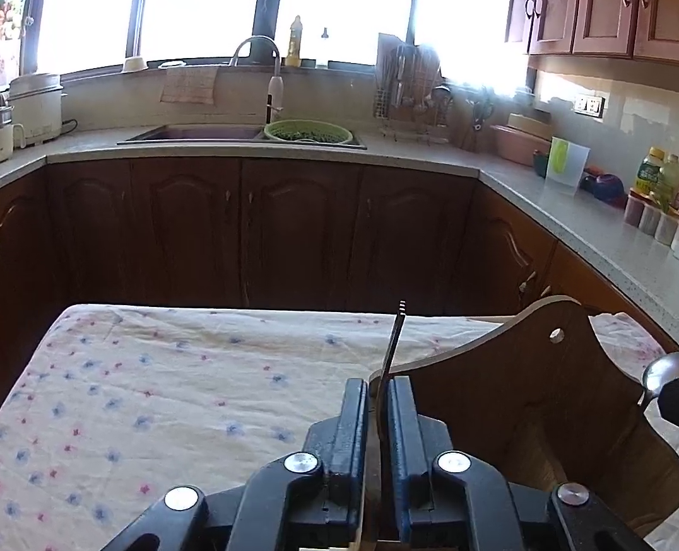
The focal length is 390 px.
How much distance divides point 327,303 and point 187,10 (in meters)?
1.506

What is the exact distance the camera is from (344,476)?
75 millimetres

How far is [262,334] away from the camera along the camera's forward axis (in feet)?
1.255

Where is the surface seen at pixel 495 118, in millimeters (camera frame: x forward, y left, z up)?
(1457, -645, 673)

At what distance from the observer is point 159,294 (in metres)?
1.249

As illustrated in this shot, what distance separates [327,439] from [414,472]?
0.025 meters

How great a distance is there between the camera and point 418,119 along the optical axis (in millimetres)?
1380

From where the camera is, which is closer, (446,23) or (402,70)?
(402,70)

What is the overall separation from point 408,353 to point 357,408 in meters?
0.284

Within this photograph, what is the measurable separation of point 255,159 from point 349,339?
82.5 centimetres

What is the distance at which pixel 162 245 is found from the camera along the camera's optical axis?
1.167 meters

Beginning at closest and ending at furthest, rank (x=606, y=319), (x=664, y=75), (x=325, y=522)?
(x=325, y=522) < (x=606, y=319) < (x=664, y=75)

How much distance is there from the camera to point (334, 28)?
4.909 ft

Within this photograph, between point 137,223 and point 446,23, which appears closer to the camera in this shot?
point 137,223

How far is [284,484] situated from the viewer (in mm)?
71

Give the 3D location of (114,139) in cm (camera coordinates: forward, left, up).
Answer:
(114.5, 79.6, 47.8)

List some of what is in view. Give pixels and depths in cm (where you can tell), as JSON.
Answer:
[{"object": "brown wooden utensil holder", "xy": [549, 400], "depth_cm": 14.6}, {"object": "metal fork", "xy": [394, 336]}, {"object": "sink", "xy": [190, 133]}, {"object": "floral tablecloth", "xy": [138, 400], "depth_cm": 29.2}, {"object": "metal spoon", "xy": [673, 368], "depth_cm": 13.7}]

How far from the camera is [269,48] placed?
1400 mm
